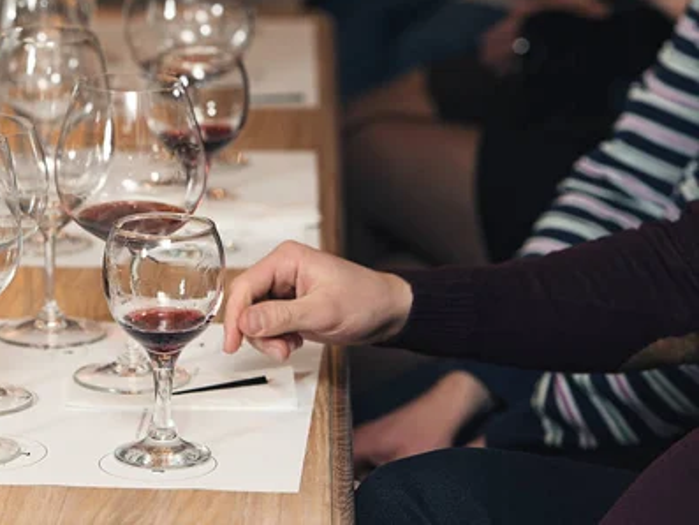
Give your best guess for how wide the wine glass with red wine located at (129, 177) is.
0.10 m
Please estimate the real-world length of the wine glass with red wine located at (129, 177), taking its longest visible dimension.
0.22 m
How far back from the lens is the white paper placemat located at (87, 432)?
1.65 m
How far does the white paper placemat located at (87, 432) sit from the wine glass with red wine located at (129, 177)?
0.22 m
